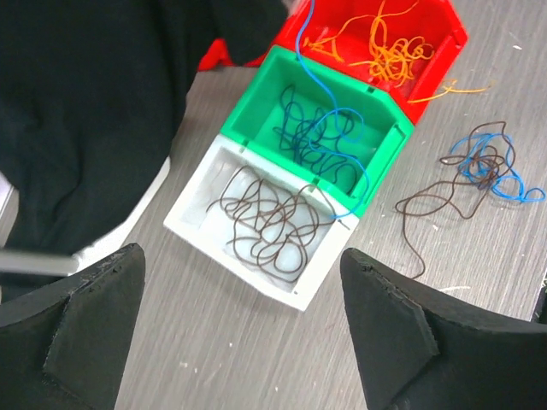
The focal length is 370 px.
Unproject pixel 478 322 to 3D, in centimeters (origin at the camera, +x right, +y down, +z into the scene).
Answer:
(3.9, 2.2, 7.2)

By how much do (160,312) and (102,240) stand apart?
0.123 meters

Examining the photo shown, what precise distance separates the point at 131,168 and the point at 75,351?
401mm

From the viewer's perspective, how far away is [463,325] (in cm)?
7.0

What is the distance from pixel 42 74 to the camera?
13.89 inches

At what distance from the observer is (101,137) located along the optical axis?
451 millimetres

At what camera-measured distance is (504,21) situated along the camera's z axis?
1.504 ft

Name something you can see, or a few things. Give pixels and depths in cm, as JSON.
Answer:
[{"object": "white bin", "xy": [185, 227], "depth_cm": 41.1}, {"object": "green bin", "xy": [254, 109], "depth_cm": 43.9}]

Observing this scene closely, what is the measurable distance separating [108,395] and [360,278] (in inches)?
3.40

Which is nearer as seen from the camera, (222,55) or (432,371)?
(432,371)

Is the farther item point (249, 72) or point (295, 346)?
point (249, 72)

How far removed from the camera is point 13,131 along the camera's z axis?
41.9cm

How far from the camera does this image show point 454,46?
1.402ft

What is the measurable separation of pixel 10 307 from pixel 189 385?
42.2 cm

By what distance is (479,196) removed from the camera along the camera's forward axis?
0.429 meters

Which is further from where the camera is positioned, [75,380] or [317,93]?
[317,93]

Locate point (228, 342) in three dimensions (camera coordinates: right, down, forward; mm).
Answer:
(-56, 168, 449)

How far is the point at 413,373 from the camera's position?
0.086 m
